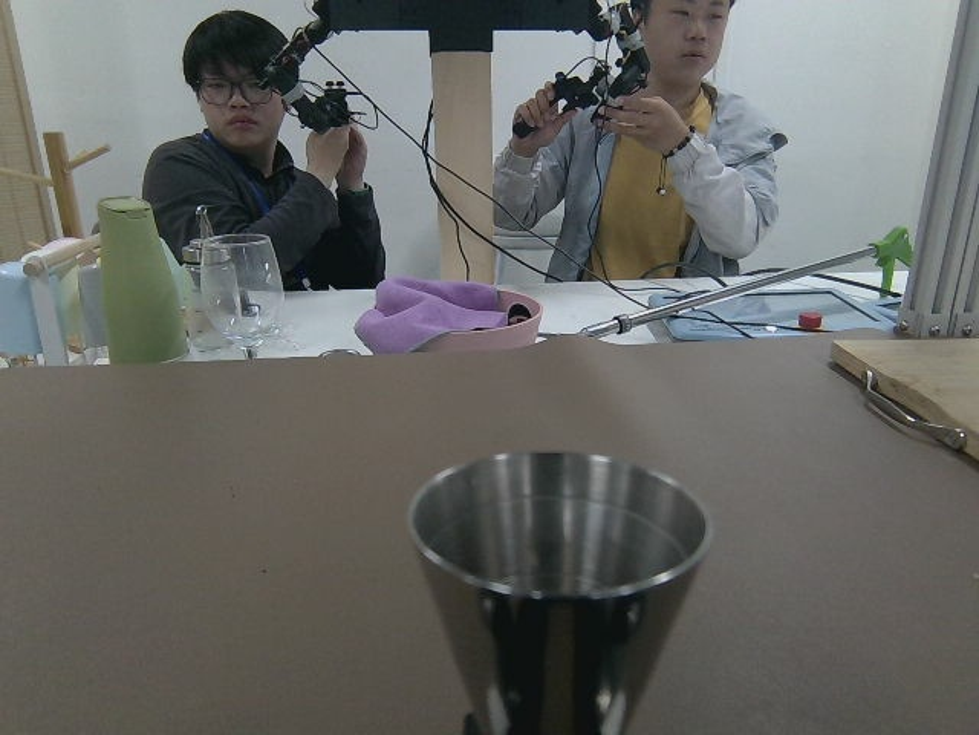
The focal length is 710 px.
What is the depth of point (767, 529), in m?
0.373
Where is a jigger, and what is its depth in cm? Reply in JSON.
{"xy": [562, 558], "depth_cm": 20.6}
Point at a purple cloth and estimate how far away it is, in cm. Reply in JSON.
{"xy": [416, 310], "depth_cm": 74.6}
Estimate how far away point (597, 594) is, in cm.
14.9
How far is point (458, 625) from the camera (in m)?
0.171
